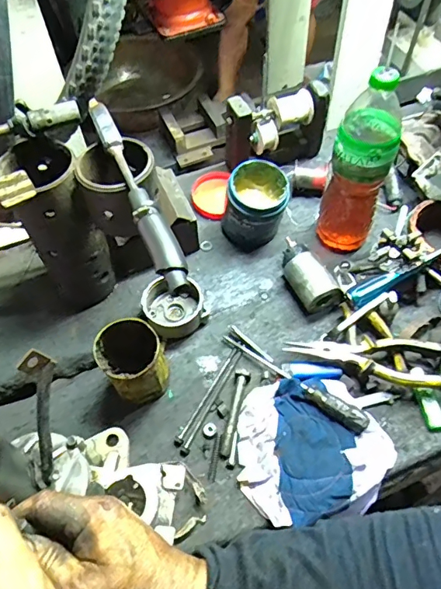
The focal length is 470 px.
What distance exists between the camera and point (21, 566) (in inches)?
9.58

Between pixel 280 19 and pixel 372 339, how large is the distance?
74.7cm

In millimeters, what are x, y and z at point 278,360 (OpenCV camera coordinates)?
(78, 89, 635)

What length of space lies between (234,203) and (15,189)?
37.4 centimetres

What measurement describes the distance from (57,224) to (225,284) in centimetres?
25.5

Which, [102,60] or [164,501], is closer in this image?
[164,501]

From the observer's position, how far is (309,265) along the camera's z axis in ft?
2.152

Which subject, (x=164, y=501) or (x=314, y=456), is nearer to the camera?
(x=164, y=501)

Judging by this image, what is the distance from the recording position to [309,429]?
0.581m

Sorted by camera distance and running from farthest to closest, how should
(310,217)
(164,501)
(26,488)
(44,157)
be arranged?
(310,217) > (44,157) > (164,501) > (26,488)

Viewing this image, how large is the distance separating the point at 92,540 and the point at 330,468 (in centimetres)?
32.6

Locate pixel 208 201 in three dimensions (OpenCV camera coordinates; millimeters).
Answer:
(-20, -153, 777)

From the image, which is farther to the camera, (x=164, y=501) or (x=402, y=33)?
(x=402, y=33)

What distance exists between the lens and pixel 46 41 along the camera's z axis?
2.158 feet

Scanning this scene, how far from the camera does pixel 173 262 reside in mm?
442

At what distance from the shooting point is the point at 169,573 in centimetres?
31.2

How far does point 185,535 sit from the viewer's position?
51.3cm

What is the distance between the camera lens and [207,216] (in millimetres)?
753

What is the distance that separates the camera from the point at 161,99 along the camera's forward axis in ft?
5.810

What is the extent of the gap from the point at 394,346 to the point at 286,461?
8.10 inches

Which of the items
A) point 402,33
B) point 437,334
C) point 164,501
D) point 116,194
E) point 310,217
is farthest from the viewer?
point 402,33

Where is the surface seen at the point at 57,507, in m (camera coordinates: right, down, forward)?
(-0.110, 0.144, 0.319)

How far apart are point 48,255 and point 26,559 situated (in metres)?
0.418
